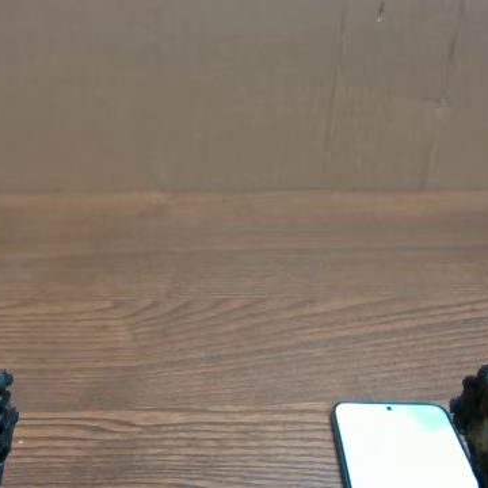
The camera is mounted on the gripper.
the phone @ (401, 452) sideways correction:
Right: 4.3 in.
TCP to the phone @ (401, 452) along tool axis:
4.4 in.
